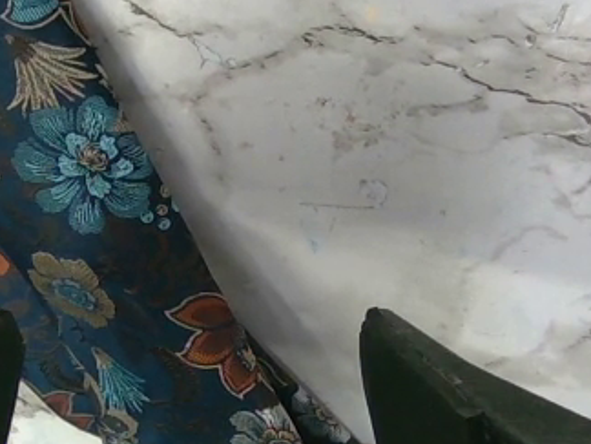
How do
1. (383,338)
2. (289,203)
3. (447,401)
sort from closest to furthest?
(447,401)
(383,338)
(289,203)

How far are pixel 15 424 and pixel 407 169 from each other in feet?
0.550

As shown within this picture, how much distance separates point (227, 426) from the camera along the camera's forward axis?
177mm

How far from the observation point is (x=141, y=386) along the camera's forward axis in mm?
180

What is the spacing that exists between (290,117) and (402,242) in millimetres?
41

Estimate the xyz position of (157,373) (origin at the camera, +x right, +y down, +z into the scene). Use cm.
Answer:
(-3.4, 3.8, 17.5)

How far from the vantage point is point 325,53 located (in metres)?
0.152

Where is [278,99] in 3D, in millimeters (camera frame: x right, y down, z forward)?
(-4, -27, 160)

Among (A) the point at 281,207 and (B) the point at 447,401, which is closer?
(B) the point at 447,401

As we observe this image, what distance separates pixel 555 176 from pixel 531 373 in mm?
58

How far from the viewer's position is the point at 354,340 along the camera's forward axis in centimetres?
19.4

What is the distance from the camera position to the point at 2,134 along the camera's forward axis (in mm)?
155

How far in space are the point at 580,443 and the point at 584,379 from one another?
0.118 m

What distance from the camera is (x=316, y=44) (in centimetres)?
15.2

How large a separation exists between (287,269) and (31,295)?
0.235 ft

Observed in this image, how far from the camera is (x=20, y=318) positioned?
0.199 m

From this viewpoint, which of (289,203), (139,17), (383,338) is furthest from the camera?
(289,203)

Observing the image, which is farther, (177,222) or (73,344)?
(73,344)

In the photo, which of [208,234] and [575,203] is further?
[208,234]

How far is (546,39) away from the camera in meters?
0.144

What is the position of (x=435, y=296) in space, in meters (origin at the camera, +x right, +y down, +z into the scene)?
(0.034, 0.019, 0.182)

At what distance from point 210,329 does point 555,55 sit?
9.4cm

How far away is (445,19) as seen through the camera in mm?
145
